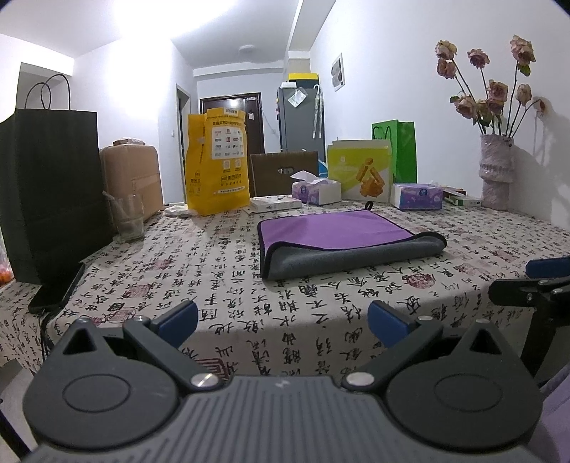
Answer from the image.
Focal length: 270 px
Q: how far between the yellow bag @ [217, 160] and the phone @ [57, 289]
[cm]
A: Close to 53.8 cm.
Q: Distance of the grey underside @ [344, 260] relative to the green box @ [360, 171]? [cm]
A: approx 52.8 cm
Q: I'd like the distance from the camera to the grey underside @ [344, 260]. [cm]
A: It's 35.7 cm away.
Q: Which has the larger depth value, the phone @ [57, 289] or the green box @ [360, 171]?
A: The more distant is the green box.
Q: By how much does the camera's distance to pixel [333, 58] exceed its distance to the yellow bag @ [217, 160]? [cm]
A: 165.4 cm, approximately.
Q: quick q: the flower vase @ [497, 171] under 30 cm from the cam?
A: No
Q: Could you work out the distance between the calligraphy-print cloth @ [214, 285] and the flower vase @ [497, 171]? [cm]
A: Close to 84.1 cm.
